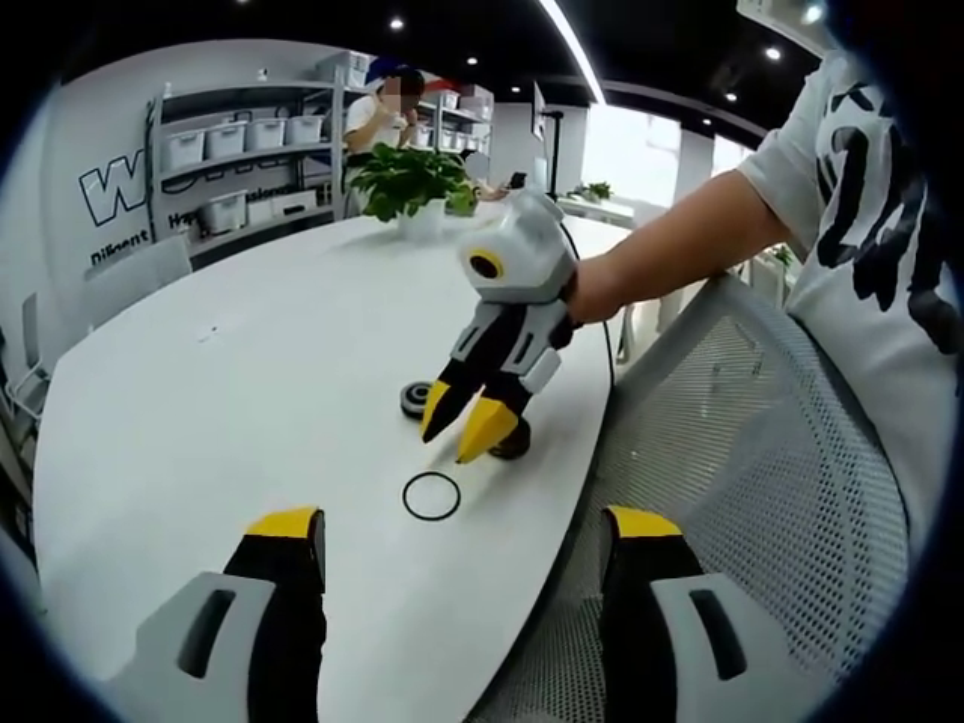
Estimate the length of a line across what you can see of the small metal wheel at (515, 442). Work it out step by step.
Actual span ≈ 3.5 cm
Edge pixels: (501, 458), (529, 429)
Span in the image = √((529 - 501)² + (458 - 429)²) = 40 px
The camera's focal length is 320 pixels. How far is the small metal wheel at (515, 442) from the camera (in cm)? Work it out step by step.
Depth = focal length · actual span / span in the image = 320 · 3.5 / 40 = 28.0 cm
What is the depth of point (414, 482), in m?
0.240
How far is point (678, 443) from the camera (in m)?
0.224
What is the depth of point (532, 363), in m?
0.211
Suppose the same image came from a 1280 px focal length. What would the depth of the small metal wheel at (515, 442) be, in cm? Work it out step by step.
Depth = focal length · actual span / span in the image = 1280 · 3.5 / 40 = 112.0 cm
